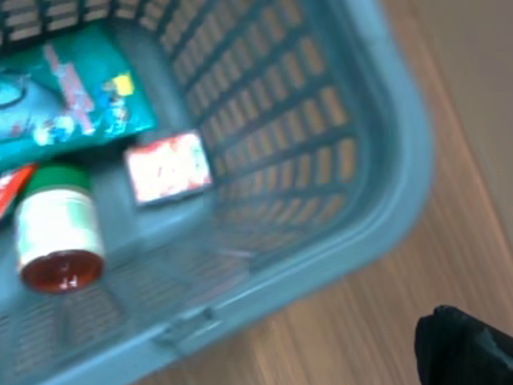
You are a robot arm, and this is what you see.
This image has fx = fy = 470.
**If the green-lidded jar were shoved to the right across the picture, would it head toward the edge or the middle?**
The middle

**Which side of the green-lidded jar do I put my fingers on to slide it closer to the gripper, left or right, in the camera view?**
Left

